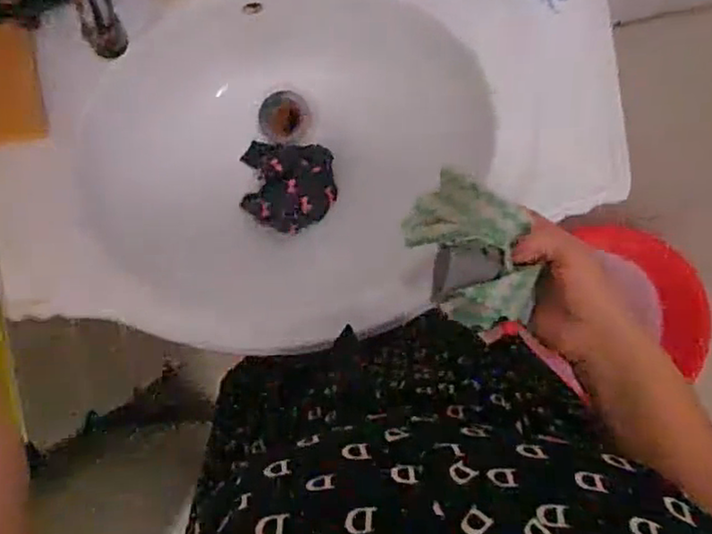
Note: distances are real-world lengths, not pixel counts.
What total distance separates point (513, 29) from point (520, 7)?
1.8 centimetres

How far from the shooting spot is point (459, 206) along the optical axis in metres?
0.481

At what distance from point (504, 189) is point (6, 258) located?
46.1 centimetres

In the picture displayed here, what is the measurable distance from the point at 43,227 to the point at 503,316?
1.405 feet

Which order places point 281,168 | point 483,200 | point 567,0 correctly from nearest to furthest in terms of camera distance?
point 483,200 < point 567,0 < point 281,168

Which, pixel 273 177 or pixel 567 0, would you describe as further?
pixel 273 177

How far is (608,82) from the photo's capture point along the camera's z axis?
1.906 feet

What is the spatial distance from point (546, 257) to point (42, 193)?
0.450 m

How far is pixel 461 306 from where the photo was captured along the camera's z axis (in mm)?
473

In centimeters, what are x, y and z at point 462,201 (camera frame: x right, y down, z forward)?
(7.8, -4.8, 48.0)

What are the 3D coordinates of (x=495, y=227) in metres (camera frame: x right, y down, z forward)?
(0.099, -0.028, 0.473)

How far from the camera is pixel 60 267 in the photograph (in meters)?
0.616

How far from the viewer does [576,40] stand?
57.1 centimetres

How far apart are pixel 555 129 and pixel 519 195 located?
0.064m

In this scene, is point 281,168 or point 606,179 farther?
point 281,168

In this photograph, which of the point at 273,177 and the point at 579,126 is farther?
the point at 273,177

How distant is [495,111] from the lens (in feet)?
1.919

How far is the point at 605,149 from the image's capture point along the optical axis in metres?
0.584

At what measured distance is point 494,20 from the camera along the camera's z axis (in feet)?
1.846

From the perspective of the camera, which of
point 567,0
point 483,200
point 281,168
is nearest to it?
point 483,200

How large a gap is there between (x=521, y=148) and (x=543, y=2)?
0.123 metres

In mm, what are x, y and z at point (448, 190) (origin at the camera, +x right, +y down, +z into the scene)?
(68, -56, 485)

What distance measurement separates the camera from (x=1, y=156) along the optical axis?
56.1cm
